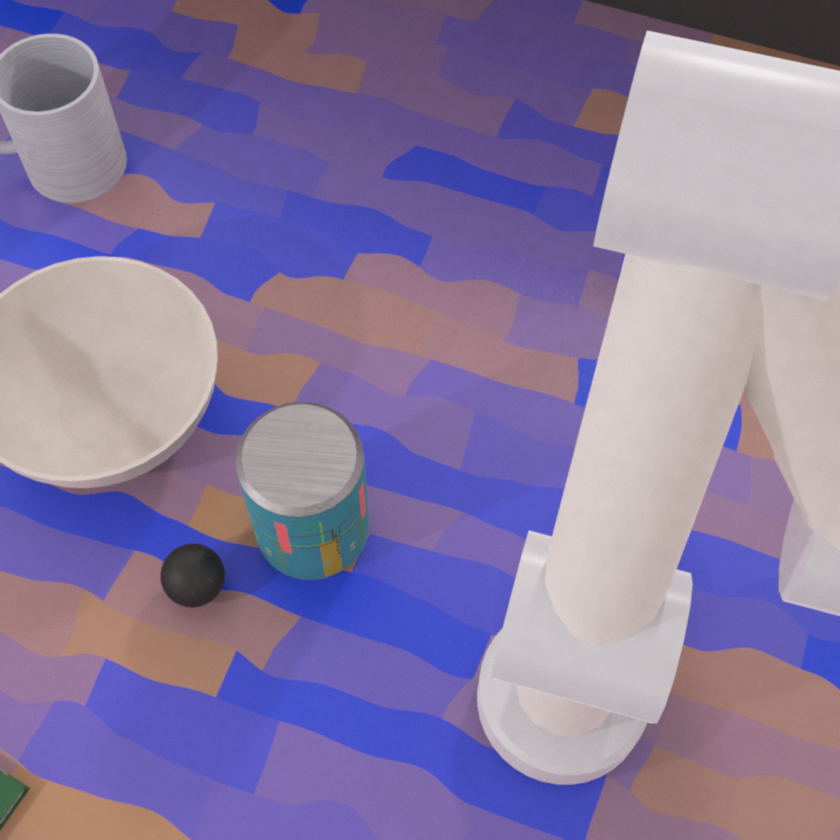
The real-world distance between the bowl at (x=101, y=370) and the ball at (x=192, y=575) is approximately 187 mm.
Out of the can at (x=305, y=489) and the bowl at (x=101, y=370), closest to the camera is the can.
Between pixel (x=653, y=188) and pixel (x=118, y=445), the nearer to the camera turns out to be pixel (x=653, y=188).
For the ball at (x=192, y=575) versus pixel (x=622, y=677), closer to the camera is pixel (x=622, y=677).
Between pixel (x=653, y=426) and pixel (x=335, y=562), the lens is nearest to pixel (x=653, y=426).
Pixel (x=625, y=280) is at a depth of 465 mm.
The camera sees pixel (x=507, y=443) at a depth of 830 mm.
